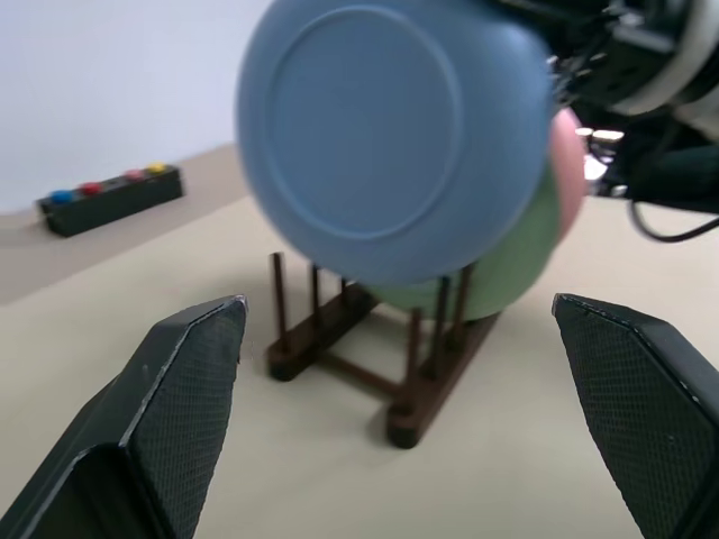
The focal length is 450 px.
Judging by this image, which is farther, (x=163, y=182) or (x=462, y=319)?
(x=163, y=182)

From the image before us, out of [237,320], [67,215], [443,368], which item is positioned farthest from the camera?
[67,215]

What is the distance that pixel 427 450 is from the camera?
264 mm

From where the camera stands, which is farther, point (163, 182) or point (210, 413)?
point (163, 182)

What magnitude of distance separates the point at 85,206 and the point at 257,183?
35.6 centimetres

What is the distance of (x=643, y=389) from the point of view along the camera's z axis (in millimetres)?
71

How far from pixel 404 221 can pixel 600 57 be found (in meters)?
0.12

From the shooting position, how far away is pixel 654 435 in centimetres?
6.8

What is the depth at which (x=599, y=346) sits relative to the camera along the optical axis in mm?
84

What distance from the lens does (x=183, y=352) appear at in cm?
7.0

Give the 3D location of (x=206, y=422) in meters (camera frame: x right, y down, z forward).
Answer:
(-0.027, 0.026, 0.077)

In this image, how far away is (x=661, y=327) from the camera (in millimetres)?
74

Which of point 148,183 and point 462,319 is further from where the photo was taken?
point 148,183

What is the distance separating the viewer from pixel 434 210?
22.2 cm

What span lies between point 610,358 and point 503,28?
6.89 inches

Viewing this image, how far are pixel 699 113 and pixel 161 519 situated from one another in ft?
0.98

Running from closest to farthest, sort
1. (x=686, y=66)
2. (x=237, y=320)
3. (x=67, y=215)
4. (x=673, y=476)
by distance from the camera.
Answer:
(x=673, y=476) < (x=237, y=320) < (x=686, y=66) < (x=67, y=215)

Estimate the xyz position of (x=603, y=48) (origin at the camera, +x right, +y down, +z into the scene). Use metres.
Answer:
(0.110, -0.105, 0.202)

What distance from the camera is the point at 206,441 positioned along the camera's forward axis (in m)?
0.08

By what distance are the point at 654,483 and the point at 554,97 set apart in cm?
19.8

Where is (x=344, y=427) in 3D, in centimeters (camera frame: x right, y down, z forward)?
(-1.2, 9.5, 27.8)

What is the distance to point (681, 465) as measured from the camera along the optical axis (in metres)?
0.06

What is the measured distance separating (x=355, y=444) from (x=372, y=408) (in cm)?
3.2
